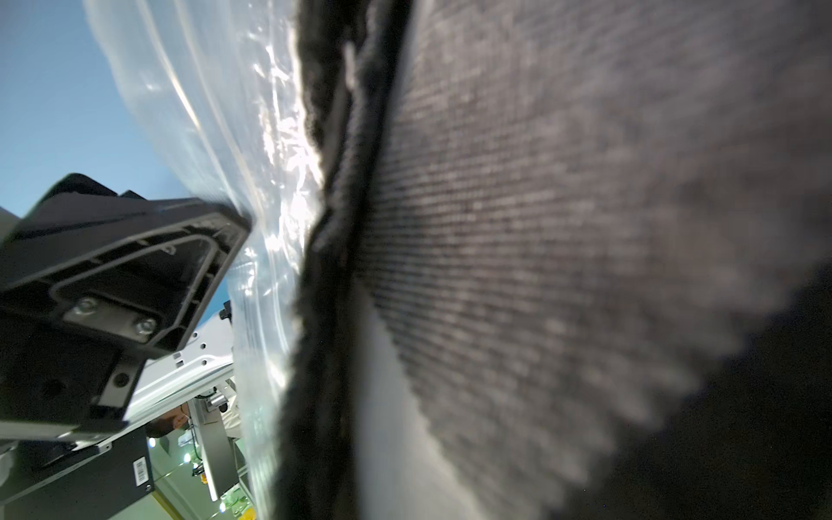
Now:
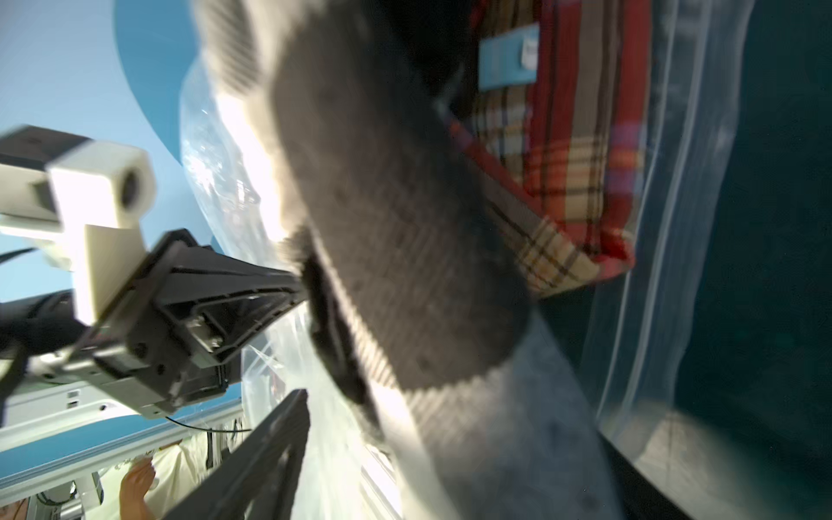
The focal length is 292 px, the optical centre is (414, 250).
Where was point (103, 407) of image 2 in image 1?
[200, 364]
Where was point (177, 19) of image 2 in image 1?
out of view
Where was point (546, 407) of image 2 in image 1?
moved
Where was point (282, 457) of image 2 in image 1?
on the gripper
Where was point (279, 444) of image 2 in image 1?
on the gripper
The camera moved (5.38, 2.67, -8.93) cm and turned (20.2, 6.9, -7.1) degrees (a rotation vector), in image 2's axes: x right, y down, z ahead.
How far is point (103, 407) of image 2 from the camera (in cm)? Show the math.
In image 1: (200, 364)
Lens distortion: small, but non-square pixels can throw off triangulation
Estimated depth ≈ 34.9 cm
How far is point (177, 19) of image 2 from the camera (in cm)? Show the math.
In image 1: out of view, so can't triangulate
Estimated depth ≈ 64.3 cm
